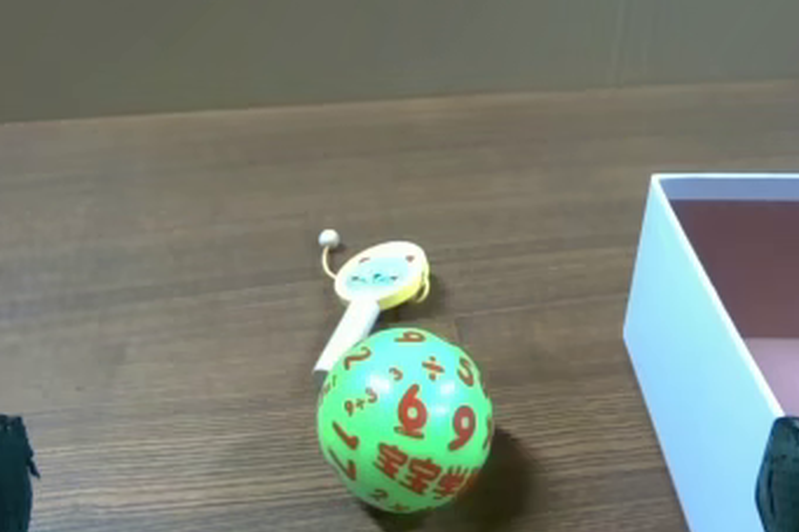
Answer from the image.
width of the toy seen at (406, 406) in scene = 0.063 meters
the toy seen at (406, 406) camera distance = 0.257 meters
